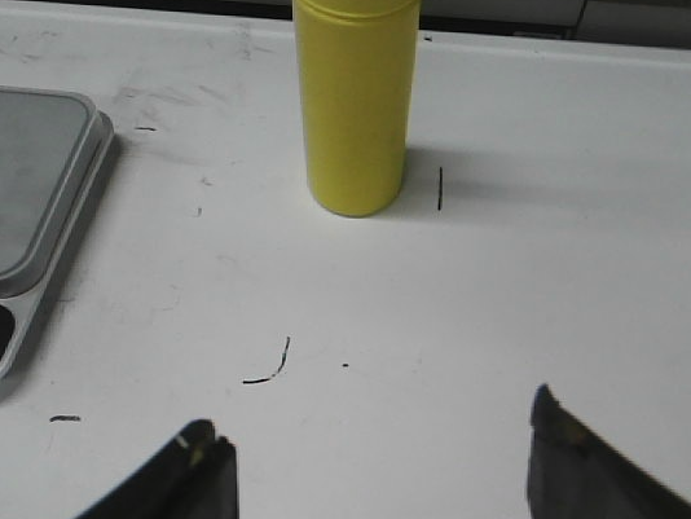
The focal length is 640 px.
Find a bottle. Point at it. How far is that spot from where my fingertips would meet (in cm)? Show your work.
Where the fingertips would meet: pixel (382, 461), depth: about 11.7 cm
Bottle: pixel (355, 100), depth: about 32.0 cm
Ahead = object depth - fingertip depth = 32.0 - 11.7 = 20.3 cm
Right of the fingertips: about -0.9 cm
Down from the fingertips: about -12.5 cm
Distance = sqrt(ahead^2 + right^2 + down^2) = sqrt(20.3^2 + (-0.9)^2 + (-12.5)^2) = 23.9 cm
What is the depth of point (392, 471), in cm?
32.3
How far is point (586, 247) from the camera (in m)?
0.405
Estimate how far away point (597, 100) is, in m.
0.480
